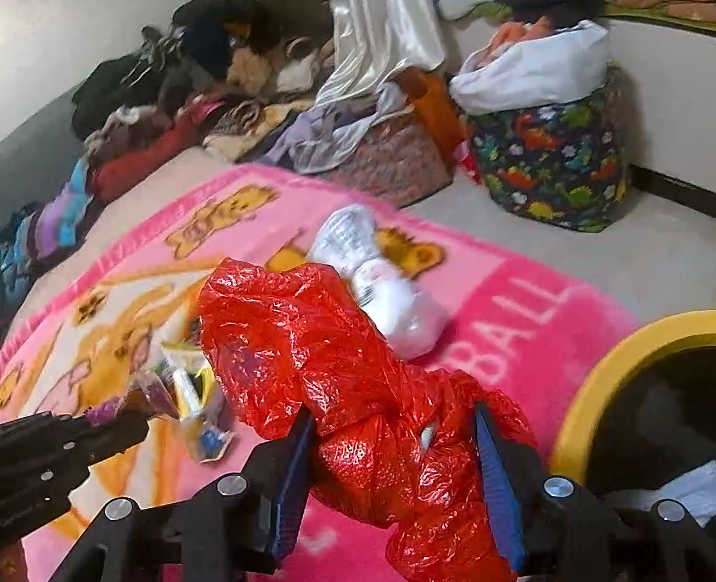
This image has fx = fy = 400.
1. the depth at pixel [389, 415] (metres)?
0.10 m.
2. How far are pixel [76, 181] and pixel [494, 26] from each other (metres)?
1.77 m.
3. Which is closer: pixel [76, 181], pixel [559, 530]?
Pixel [559, 530].
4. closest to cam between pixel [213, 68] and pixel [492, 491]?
Pixel [492, 491].
